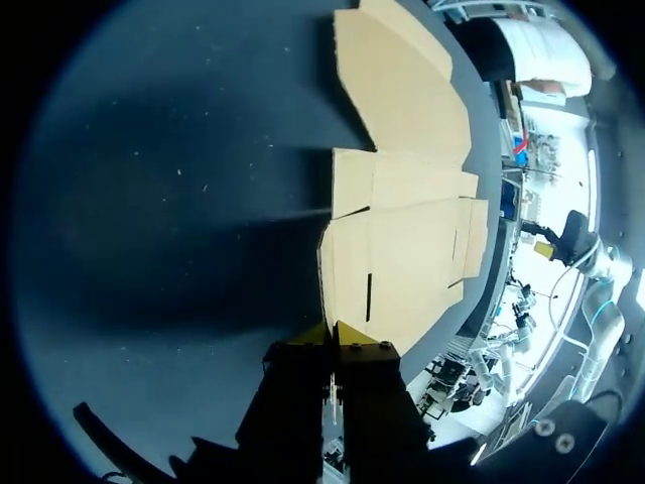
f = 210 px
1. whether point <214, 152> is farther from the viewer than point <371, 182>
no
2. How distant is point <334, 108> from point <336, 80>? No need to be exact. Say it as you would aloud.
two centimetres
3. what depth is point <389, 311> at
No need to be exact. Say it as you would aloud.
nineteen centimetres
4. For this image, determine the depth of point <336, 80>. No need to be exact. Say it as you would aloud.
ten centimetres
5. At what distance from the camera does point <191, 111> appear? No need to be exact. Say it as you would aloud.
six centimetres
6. Distance of point <346, 186> from the lens? No need to be exact. Say it as you would aloud.
twelve centimetres
7. Checking: how far is point <334, 108> from my camera right now? No need to be exact. Say it as you would aloud.
eleven centimetres
